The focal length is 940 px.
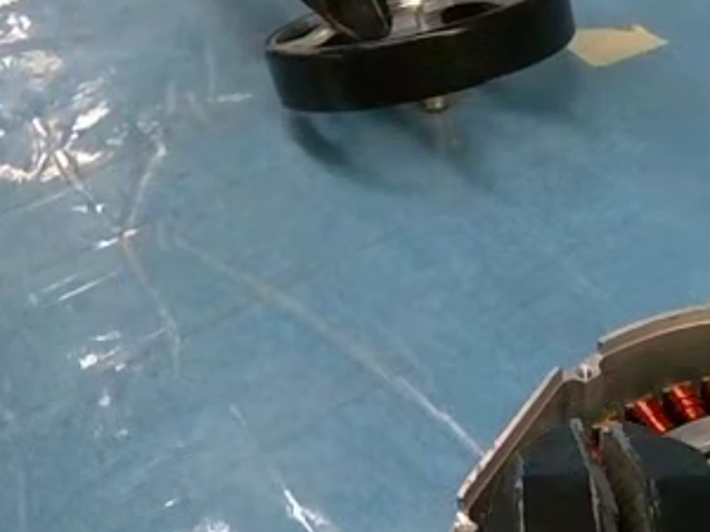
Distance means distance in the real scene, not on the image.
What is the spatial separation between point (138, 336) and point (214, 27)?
0.485 feet

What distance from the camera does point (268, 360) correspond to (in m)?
0.205

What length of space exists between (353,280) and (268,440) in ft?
0.156

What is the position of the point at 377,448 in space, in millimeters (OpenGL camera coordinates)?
(4, -36, -181)

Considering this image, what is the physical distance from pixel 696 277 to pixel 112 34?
0.746 ft

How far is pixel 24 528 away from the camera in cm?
18.4

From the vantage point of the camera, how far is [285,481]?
18.0cm

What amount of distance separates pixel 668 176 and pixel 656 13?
0.088m

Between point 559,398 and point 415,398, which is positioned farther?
point 415,398

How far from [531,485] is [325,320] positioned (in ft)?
0.442

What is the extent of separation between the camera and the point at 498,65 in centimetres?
23.1

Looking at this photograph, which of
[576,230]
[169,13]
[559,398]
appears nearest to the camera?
[559,398]

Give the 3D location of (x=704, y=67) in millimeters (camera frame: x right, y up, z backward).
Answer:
(100, 57, -262)

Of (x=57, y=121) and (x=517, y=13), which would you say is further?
(x=57, y=121)

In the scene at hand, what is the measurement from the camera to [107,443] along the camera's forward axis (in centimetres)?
19.7

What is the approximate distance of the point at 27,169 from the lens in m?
0.283

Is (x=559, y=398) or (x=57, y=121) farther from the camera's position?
(x=57, y=121)

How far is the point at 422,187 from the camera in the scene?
24.1cm

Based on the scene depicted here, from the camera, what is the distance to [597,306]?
0.647 ft

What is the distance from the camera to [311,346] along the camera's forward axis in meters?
0.205

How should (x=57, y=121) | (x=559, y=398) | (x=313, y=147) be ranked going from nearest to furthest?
(x=559, y=398) → (x=313, y=147) → (x=57, y=121)

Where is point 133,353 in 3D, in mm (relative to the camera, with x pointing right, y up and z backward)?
(-49, -20, -216)

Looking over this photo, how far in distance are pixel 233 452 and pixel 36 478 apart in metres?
0.040
